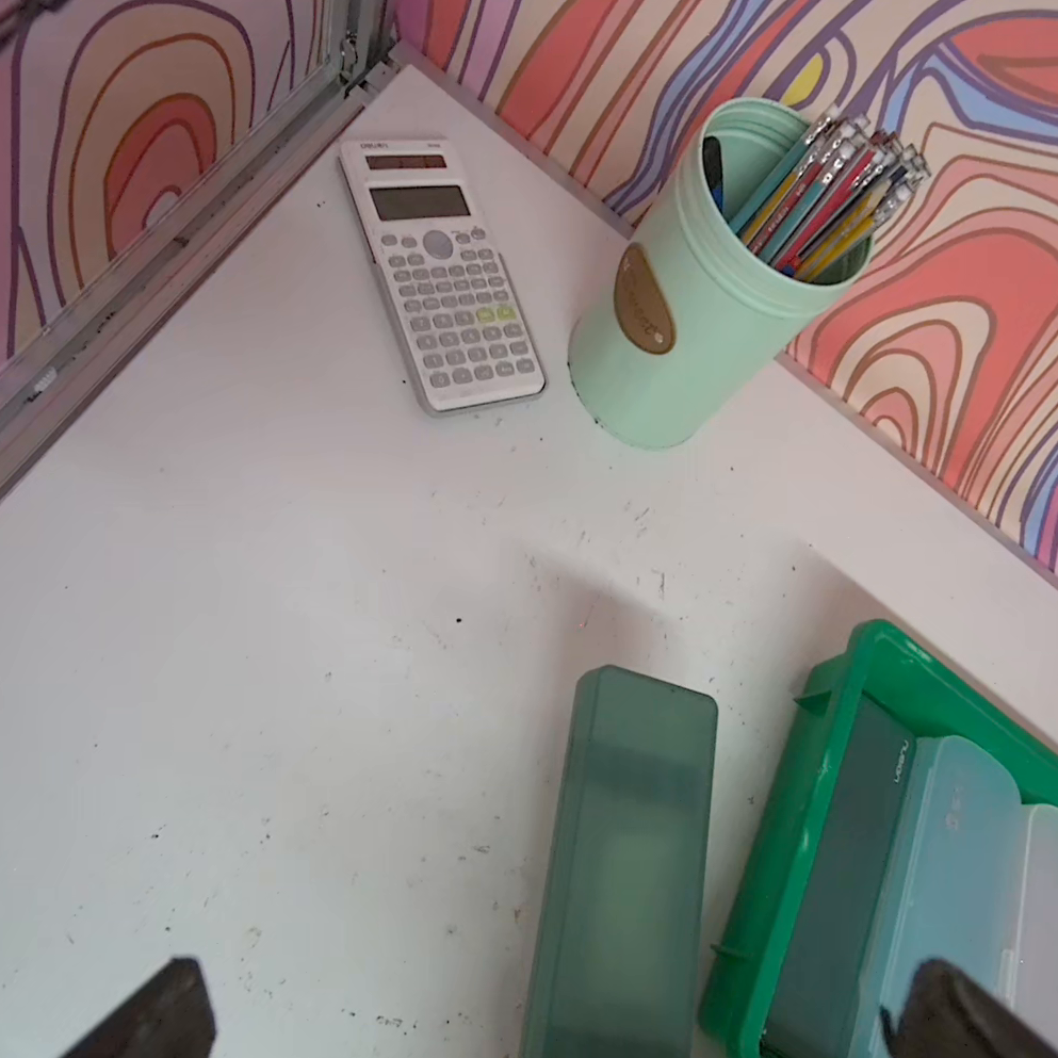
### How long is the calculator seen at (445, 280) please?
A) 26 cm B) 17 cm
B)

